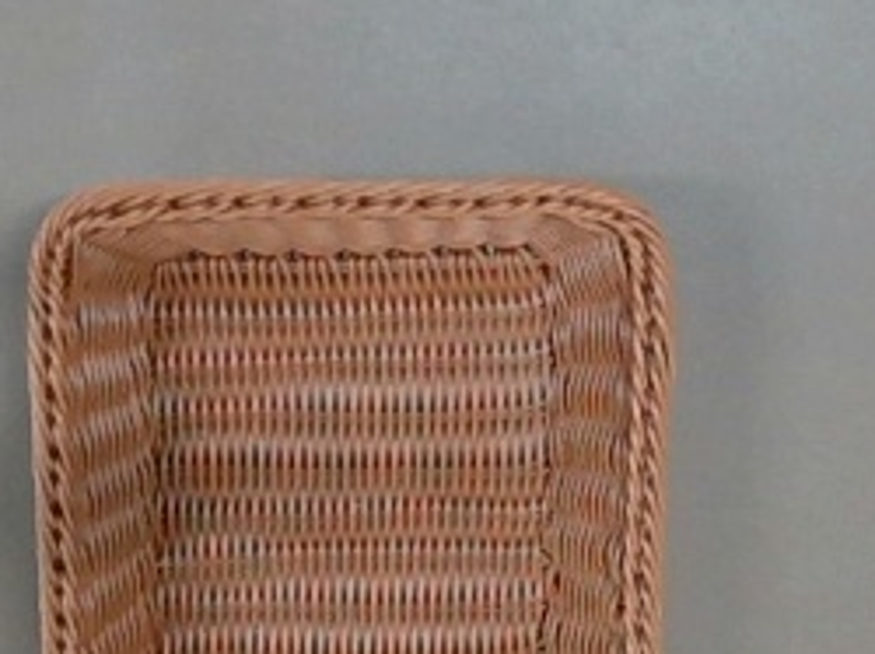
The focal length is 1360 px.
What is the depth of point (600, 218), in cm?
50.5
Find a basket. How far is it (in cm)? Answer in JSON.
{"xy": [351, 421], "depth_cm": 56.8}
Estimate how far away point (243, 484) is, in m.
0.571
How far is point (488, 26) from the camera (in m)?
0.553
